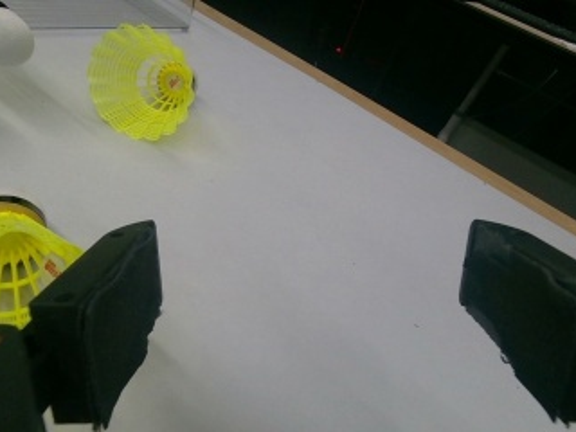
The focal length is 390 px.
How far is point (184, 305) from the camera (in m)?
0.166
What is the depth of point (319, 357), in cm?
16.8
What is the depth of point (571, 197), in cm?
148.4
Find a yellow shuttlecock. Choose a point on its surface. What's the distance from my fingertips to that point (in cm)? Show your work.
Where the fingertips would meet: at (307, 238), depth ~ 11.2 cm
Yellow shuttlecock: at (141, 76), depth ~ 26.5 cm
Ahead = object depth - fingertip depth = 26.5 - 11.2 = 15.3 cm
Right of the fingertips ~ -10.1 cm
Down from the fingertips ~ -10.1 cm
Straight-line distance = sqrt(ahead**2 + right**2 + down**2) = sqrt(15.3**2 + (-10.1)**2 + (-10.1)**2) = 20.9 cm
